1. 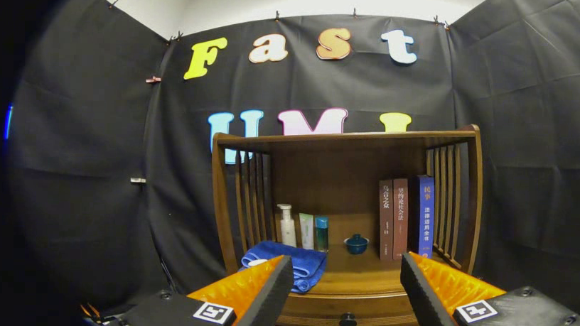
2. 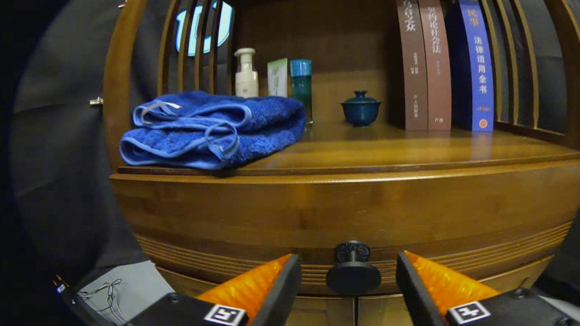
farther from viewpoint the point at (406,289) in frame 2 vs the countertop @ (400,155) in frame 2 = the countertop @ (400,155) in frame 2
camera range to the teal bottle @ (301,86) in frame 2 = 389mm
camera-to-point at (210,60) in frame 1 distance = 1319mm
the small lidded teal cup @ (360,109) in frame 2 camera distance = 360mm
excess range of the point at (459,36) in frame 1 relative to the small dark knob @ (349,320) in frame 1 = 596mm
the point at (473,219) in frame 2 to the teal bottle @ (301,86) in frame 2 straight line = 351mm
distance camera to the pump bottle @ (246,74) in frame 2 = 404mm
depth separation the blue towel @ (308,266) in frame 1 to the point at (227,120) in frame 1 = 751mm
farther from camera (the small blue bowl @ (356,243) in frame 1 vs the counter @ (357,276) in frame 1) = the small blue bowl
